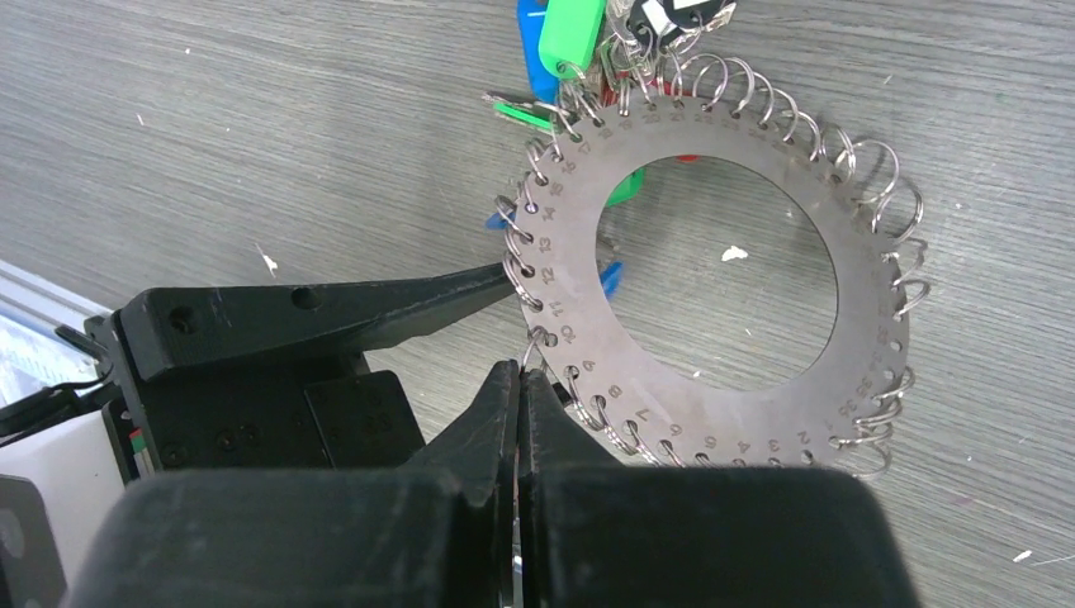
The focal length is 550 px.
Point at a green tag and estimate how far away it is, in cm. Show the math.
Location: (583, 31)
Opposite edges: (541, 29), (594, 42)
Size in pixels = sqrt((594 - 541)^2 + (42 - 29)^2) = 55 px
Physical size: about 2.1 cm
Depth = focal length * physical size / size in pixels = 550 * 2.1 / 55 = 21.0 cm
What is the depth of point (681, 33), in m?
0.203
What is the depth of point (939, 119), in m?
0.190
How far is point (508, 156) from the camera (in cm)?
25.8
